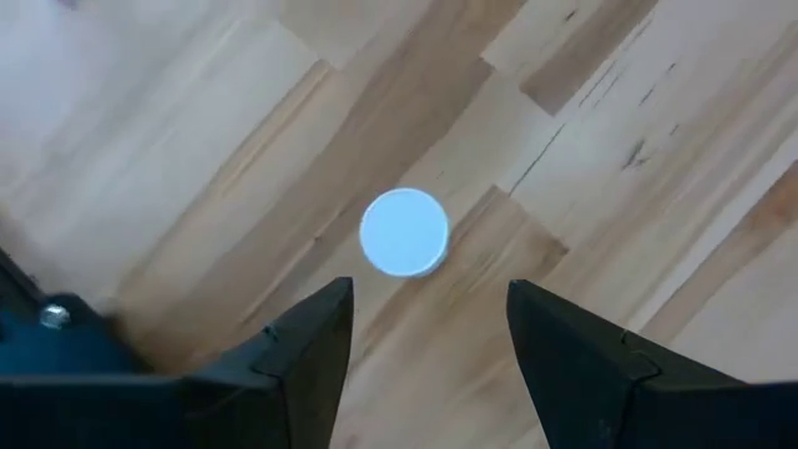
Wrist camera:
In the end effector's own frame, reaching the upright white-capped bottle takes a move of 9 millimeters left, 13 millimeters up and 18 millimeters forward.
